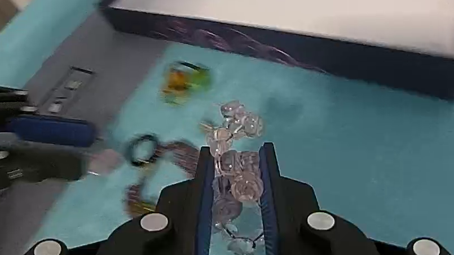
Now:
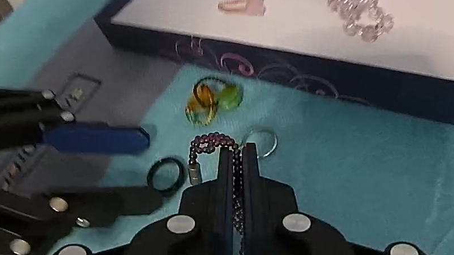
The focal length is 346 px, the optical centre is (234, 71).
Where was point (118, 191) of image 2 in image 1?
moved
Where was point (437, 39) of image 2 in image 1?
[400, 9]
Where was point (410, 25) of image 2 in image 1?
out of view
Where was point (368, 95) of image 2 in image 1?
[329, 62]
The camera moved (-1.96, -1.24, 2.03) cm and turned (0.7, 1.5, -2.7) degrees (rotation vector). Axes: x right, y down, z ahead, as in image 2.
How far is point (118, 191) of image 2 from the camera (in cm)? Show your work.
In image 1: it moved, so can't triangulate
Estimated depth ≈ 14.4 cm
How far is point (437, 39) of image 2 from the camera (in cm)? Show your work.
In image 1: (400, 9)
Lens distortion: too large to triangulate
Estimated depth ≈ 17.8 cm
